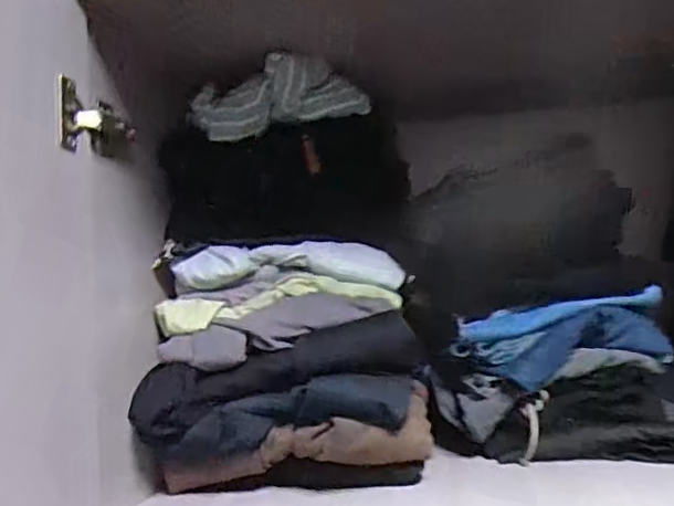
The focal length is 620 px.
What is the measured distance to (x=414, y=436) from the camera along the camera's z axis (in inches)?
24.22

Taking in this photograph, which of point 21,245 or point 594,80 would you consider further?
point 594,80

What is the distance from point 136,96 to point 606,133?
566 mm

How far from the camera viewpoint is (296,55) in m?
0.696

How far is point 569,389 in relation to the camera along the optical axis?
697 millimetres

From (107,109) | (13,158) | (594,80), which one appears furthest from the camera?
(594,80)

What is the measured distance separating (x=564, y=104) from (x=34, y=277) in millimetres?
640

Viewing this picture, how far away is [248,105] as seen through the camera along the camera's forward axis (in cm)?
70.9

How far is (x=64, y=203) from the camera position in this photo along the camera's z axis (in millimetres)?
578

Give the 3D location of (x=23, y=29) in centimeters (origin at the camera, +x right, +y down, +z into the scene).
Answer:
(-25.4, -18.1, 50.0)

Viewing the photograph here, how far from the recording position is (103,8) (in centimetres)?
59.5

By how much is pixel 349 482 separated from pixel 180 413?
0.180 m

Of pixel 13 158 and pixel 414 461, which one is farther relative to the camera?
pixel 414 461

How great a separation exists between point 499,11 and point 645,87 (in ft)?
0.670

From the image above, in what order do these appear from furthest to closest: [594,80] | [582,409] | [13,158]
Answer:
[594,80] → [582,409] → [13,158]

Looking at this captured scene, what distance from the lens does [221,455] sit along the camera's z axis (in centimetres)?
60.7

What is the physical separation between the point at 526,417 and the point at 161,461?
38.9 centimetres

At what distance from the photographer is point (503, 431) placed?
711mm

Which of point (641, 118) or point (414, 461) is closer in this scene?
point (414, 461)

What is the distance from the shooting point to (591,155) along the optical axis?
784 mm

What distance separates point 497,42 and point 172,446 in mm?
603

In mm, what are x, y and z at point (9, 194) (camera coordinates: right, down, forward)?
(-276, -49, 519)

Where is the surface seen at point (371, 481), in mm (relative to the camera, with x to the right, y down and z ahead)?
(35, 229, 618)
